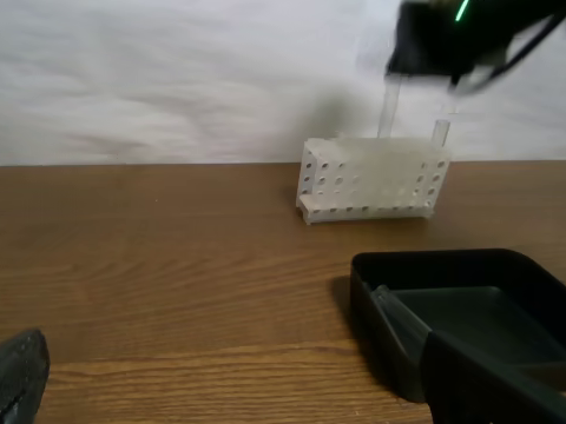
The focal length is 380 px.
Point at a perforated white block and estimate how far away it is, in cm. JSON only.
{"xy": [369, 177], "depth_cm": 47.3}
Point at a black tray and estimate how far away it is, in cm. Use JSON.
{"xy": [484, 295], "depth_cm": 38.0}
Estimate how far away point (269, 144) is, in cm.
63.7
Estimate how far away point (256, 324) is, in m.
0.336
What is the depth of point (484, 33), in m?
0.288
